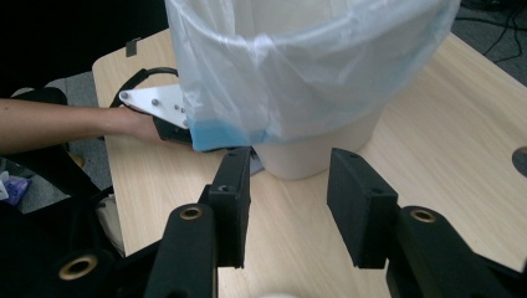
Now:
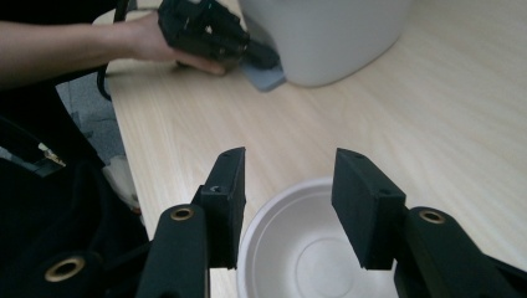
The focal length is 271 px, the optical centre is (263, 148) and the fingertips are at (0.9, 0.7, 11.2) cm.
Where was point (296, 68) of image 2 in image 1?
[273, 161]
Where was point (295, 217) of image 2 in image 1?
out of view
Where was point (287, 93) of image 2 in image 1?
[265, 181]
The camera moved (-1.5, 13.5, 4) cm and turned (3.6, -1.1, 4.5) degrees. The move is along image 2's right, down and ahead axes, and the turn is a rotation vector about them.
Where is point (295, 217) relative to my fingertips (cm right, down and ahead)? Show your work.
Match in image 1: out of view, so can't triangulate
Estimated depth: about 22.6 cm
Right of the camera = (x - centre x) * depth / focal length = (295 - 263) * 22.6 / 271 = 2.7 cm
Down from the camera = (y - centre y) * depth / focal length = (217 - 148) * 22.6 / 271 = 5.8 cm
Offset = (right, down, depth) - fingertips = (2.7, 5.8, 22.6) - (0.9, 0.7, 11.2) = (1.8, 5.1, 11.4) cm
Would the fingertips close on that exact spot? no
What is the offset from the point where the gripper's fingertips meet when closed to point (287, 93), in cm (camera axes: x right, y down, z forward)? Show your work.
Match in image 1: (265, 181)
Lens distortion: small
Without the rotation = (265, 181) rotated by (-3.6, 1.1, -4.5) degrees = (274, 198)
Disparity in y = 198 - 93 = 105 px
Pixels from centre = 198 - 148 = 50 px
Depth = (focal length * move down - pixels from centre * move ahead) / disparity = (271 * 13.5 - 50 * 4) / 105 = (3658.5 - 200) / 105 = 3458.5 / 105 = 32.9 cm
Right of the camera = (x - centre x) * depth / focal length = (287 - 263) * 32.9 / 271 = 2.9 cm
Down from the camera = (y - centre y) * depth / focal length = (93 - 148) * 32.9 / 271 = -6.7 cm
Offset = (right, down, depth) - fingertips = (2.9, -6.7, 32.9) - (0.9, 0.7, 11.2) = (2.0, -7.4, 21.7) cm
Would the fingertips close on that exact spot? no
